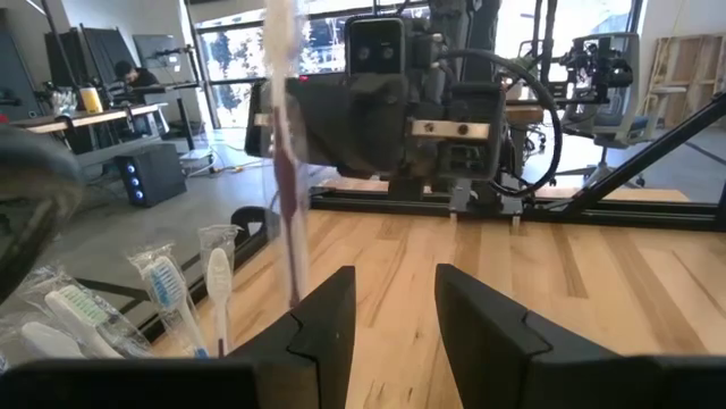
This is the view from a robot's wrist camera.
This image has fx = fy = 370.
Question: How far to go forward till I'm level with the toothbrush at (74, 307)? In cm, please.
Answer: 7.9

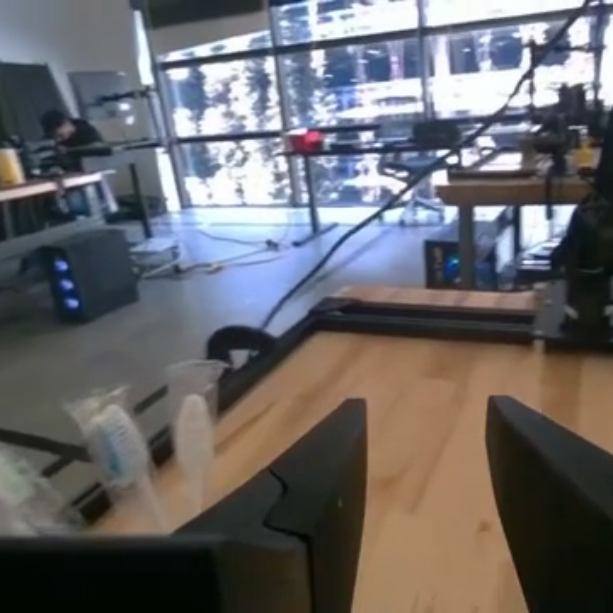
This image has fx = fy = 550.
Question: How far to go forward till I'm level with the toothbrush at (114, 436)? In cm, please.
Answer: 10.1

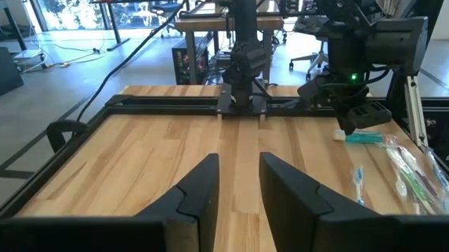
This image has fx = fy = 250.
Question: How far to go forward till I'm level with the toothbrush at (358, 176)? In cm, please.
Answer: 28.5

